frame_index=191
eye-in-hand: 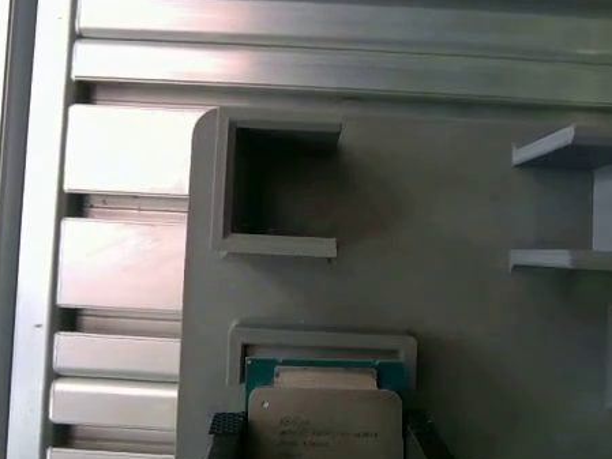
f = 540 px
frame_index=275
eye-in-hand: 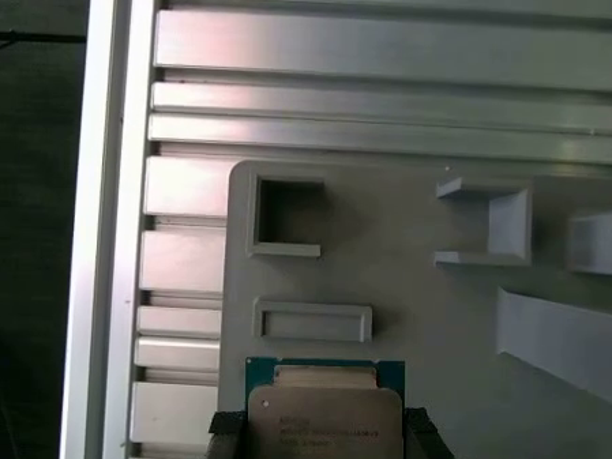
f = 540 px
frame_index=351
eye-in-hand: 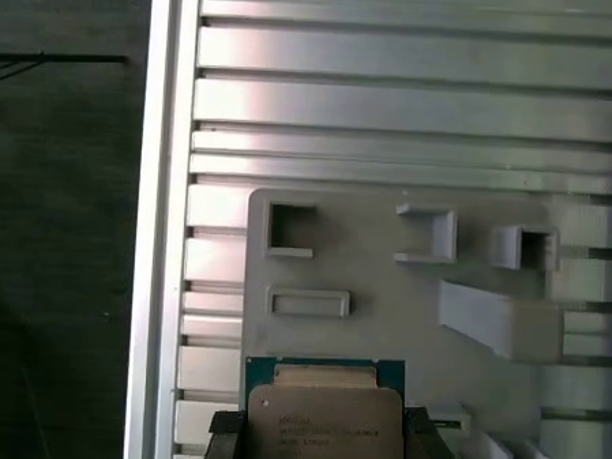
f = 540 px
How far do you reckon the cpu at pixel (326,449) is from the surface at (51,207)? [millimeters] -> 1243
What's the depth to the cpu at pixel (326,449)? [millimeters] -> 149
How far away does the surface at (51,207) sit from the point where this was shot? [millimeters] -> 1234
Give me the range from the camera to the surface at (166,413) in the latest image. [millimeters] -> 395
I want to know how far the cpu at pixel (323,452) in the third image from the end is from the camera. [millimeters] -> 147
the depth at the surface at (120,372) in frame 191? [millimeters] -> 185
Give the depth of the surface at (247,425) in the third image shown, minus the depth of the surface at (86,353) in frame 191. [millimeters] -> -35
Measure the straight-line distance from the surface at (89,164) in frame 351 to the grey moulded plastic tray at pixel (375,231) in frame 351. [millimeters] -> 1020
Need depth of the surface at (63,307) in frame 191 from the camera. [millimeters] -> 185
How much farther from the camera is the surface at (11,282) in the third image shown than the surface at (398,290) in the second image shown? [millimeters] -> 945
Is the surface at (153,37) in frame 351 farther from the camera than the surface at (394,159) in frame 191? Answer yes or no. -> yes
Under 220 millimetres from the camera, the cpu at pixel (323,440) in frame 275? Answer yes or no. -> yes
